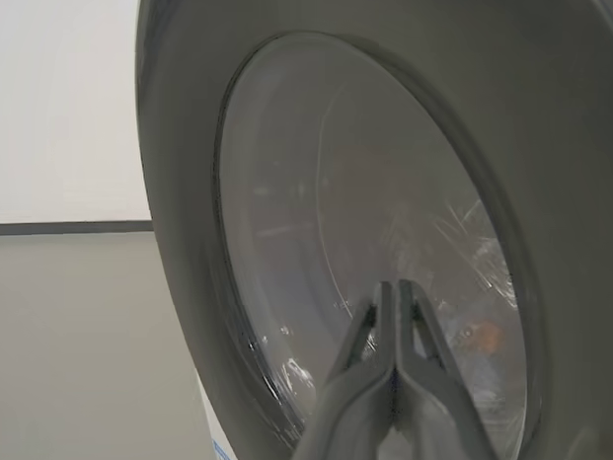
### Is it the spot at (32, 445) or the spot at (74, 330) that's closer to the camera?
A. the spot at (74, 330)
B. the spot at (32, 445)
B.

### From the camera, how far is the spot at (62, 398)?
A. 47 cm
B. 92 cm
B.

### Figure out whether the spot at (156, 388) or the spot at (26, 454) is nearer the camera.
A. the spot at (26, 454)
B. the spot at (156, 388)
A.

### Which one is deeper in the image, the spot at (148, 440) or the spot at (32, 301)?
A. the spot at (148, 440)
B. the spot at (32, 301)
B.

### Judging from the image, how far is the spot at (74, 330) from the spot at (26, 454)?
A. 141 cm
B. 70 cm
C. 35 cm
C.

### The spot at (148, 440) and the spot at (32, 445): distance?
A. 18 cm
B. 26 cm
A.

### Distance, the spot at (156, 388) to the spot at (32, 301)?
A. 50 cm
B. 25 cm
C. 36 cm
A.

